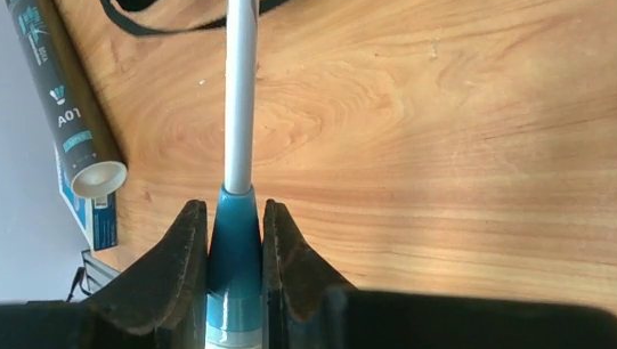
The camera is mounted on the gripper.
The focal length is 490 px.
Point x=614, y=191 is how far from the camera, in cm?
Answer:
Around 17.1 cm.
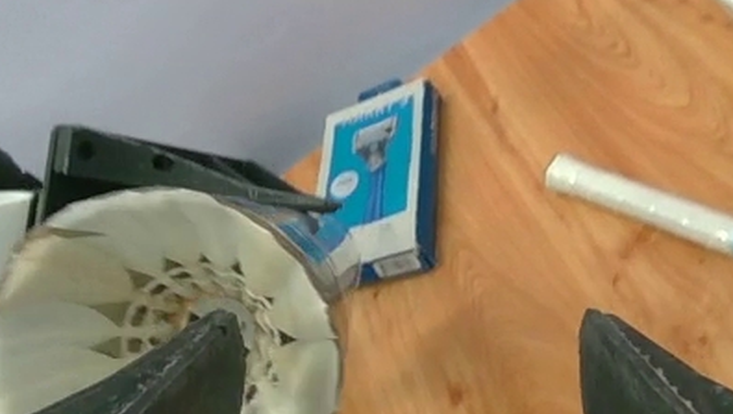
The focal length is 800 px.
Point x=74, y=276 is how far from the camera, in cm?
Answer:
Around 15.2 cm.
